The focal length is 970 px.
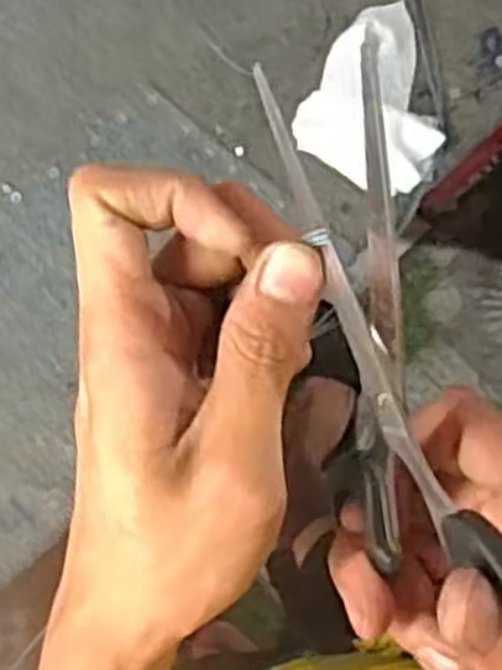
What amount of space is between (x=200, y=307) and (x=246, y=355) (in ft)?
0.096

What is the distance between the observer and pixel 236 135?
603 millimetres

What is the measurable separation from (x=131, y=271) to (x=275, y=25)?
15.83 inches

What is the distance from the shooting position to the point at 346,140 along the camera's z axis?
0.599 metres

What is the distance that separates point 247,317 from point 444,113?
0.399 m

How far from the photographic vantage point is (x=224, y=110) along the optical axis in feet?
1.984

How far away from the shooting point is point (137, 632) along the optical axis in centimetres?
26.2

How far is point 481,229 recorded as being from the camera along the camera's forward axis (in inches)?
60.87

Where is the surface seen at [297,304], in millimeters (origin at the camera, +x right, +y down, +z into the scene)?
(11, -8, 253)

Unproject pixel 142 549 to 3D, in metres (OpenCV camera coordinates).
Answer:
(-0.029, 0.057, 0.252)

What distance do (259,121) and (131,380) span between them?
38.5cm

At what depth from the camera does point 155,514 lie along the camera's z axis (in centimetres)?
24.7

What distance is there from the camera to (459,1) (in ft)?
2.039

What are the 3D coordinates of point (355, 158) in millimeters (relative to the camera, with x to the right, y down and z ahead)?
(62, -106, 602)

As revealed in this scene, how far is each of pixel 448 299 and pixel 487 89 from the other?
0.949 m

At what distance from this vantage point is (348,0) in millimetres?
617

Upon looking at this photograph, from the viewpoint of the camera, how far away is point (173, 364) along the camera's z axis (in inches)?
9.98
